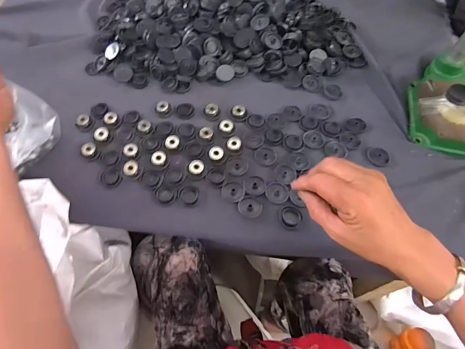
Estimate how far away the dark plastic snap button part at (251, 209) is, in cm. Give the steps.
Endpoints: (237, 206), (262, 206)
True span ≈ 3.7 cm
Span in the image = 262 - 237 = 25 px
Focal length ≈ 310 px
Depth = focal length · true span / span in the image = 310 · 3.7 / 25 = 45.9 cm
